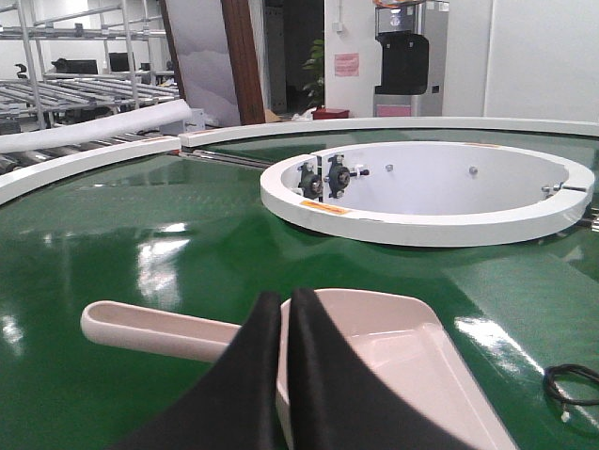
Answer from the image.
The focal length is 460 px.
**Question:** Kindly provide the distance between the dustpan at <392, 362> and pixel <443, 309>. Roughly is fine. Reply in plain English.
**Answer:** Between the dustpan at <392, 362> and pixel <443, 309>, the distance is 11 centimetres.

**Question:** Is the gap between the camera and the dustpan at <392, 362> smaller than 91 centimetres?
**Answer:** Yes

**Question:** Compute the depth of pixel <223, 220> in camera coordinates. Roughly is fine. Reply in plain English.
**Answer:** From the lens, pixel <223, 220> is about 75 centimetres away.

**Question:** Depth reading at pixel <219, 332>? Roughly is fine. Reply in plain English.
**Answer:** The distance between the lens and pixel <219, 332> is 32 centimetres.

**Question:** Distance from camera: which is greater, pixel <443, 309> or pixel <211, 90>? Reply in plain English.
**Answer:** Between pixel <443, 309> and pixel <211, 90>, the object deeper in the scene is pixel <211, 90>.

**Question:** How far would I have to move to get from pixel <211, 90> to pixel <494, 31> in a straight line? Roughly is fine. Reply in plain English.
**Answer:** Measured in 3D, the distance from pixel <211, 90> to pixel <494, 31> is 222 centimetres.

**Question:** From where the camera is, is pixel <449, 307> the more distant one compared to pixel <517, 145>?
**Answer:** No

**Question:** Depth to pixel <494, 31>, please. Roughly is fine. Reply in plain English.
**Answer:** The camera is separated from pixel <494, 31> by 320 centimetres.

